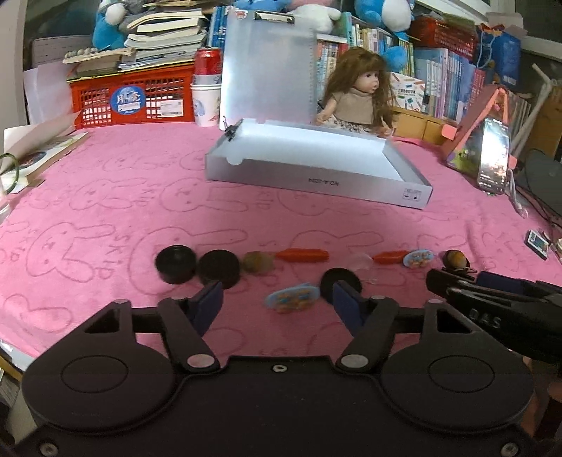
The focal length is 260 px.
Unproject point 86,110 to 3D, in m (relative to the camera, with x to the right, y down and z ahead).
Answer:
(-0.535, -0.305, 0.532)

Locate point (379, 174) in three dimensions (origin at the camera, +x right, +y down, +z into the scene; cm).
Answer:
(16.3, -7.5, 40.2)

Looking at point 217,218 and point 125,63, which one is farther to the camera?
point 125,63

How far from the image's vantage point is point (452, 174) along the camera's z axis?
1.612 feet

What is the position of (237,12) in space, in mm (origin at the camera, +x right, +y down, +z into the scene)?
(-98, -491, 467)

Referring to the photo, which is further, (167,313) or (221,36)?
(221,36)

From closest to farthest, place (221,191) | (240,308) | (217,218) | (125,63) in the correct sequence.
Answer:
(240,308) < (217,218) < (221,191) < (125,63)

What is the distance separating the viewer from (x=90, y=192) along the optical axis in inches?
11.01

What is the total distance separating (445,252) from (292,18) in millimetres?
604

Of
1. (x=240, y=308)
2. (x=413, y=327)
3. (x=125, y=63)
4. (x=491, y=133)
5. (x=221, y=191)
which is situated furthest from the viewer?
(x=125, y=63)

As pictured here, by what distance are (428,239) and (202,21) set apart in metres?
0.637

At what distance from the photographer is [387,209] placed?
311 millimetres

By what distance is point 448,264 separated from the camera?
23.1 cm

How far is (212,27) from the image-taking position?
0.484 metres

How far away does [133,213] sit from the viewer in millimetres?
252

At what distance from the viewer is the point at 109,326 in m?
0.075

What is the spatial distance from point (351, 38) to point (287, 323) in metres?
0.702

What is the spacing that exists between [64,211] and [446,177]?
0.658m

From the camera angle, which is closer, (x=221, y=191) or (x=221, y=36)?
(x=221, y=191)

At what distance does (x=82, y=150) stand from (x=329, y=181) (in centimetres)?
47.2

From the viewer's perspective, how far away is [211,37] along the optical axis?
1.639 ft

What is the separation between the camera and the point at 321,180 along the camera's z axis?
31.3cm

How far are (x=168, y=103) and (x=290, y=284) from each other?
1.863 ft
